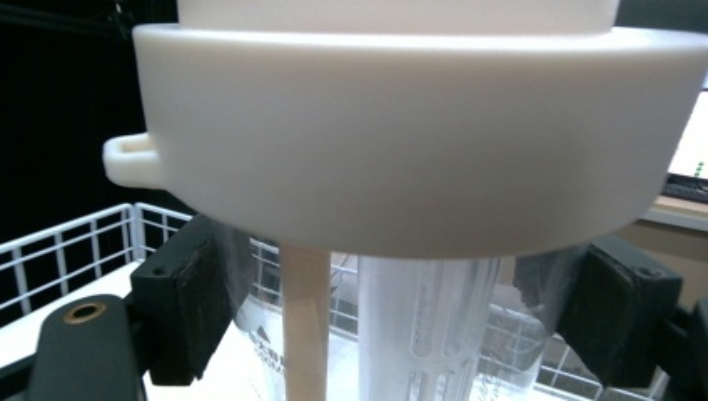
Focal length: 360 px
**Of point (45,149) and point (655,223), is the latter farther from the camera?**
Yes.

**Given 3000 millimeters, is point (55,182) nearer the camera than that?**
Yes.

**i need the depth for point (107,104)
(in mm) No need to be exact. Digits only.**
1096

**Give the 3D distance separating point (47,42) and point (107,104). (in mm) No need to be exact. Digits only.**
205

